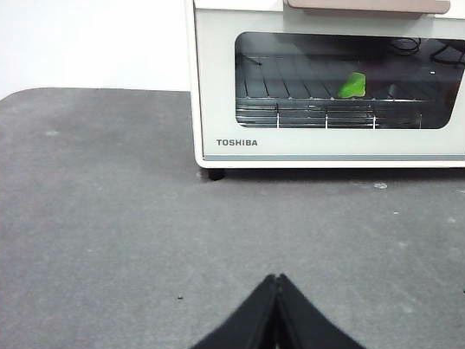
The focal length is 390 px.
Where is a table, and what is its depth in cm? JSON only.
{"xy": [97, 225], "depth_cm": 36.1}
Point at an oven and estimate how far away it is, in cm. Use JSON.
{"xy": [208, 86], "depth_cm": 36.4}
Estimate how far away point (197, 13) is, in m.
0.329
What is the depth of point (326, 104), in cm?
39.3
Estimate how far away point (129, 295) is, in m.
0.291
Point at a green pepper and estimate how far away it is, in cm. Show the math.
Location: (353, 84)
Endpoints: (351, 73), (351, 97)
Size in pixels = 97 - 73 = 24 px
Real size ~ 2.3 cm
Distance = focal length * real size / size in pixels = 390 * 2.3 / 24 = 37.4 cm
